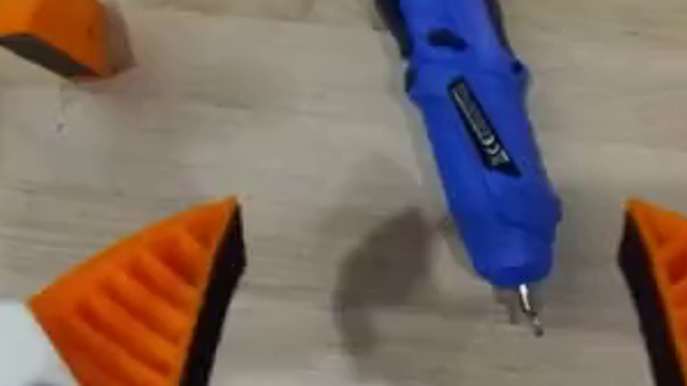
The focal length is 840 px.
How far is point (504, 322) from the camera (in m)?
0.404
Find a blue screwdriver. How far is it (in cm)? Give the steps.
Pixel: (437, 8)
Endpoints: (423, 116), (529, 78)
Span in pixels = √((529 − 423)² + (116 − 78)²) = 113 px
Physical span ≈ 5.2 cm
Depth = focal length × physical span ÷ span in pixels = 840 × 5.2 ÷ 113 = 38.7 cm
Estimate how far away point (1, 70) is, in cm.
42.1
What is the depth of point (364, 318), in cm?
40.6
